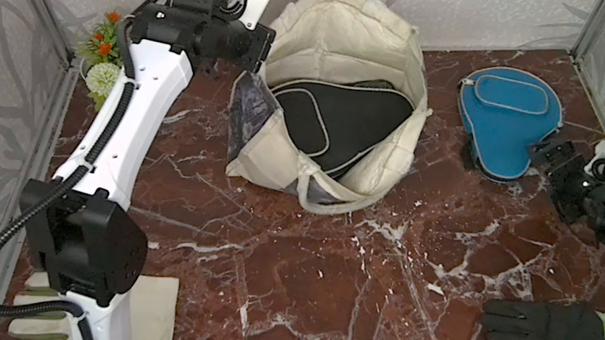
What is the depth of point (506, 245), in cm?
94.0
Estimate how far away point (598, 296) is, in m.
0.891
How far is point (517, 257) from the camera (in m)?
0.926
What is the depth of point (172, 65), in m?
0.573
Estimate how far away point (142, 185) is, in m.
1.020
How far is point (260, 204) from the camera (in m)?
0.989
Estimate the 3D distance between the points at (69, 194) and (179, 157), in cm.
55.4
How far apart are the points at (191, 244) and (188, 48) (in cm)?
46.7
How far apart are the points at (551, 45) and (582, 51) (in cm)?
6.7
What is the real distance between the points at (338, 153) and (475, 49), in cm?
53.8
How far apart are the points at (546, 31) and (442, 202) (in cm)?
52.1
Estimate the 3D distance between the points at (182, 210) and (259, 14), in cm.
42.6
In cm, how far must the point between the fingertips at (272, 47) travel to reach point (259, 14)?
10.7
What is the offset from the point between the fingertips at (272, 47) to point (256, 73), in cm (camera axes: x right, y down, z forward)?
-1.7, 4.6, -10.1
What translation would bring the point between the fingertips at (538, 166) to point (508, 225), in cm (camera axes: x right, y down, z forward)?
-5.2, 10.5, 0.0
